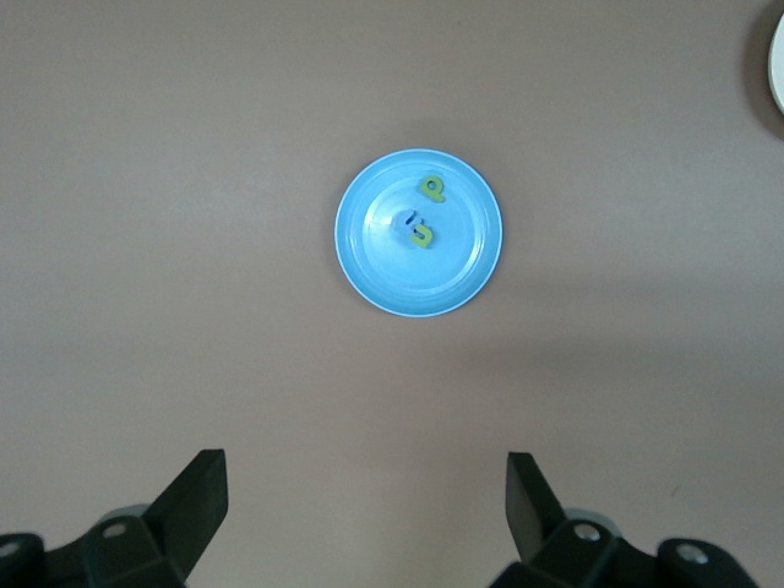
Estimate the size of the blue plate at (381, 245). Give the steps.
True size ~ 20.2 cm
Edge pixels: (402, 150), (435, 315)
Size in the image = sqrt((435 - 402)**2 + (315 - 150)**2) = 168 px
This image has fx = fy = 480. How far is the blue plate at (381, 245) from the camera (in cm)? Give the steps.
Distance from the camera = focal length * true size / size in the image = 480 * 20.2 / 168 = 57.7 cm
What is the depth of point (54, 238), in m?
0.607
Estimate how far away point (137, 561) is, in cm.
9.1
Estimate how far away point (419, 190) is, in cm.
57.9
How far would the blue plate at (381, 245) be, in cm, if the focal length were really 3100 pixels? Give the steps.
Distance from the camera = focal length * true size / size in the image = 3100 * 20.2 / 168 = 372.7 cm
